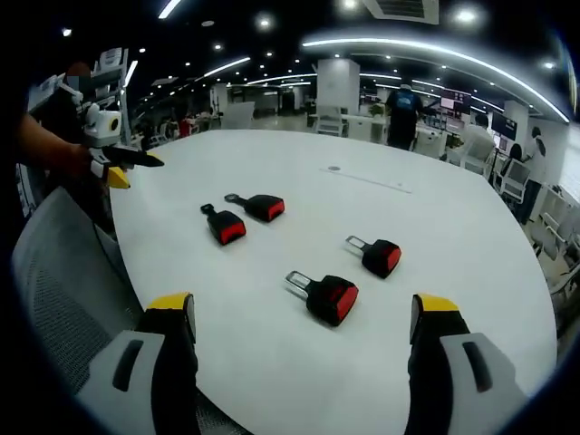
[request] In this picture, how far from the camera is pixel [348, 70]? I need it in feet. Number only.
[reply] 13.0
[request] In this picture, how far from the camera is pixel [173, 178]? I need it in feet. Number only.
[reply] 2.1
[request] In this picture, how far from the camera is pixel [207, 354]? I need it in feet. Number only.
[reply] 0.5
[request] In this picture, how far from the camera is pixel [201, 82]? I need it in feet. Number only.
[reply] 15.3
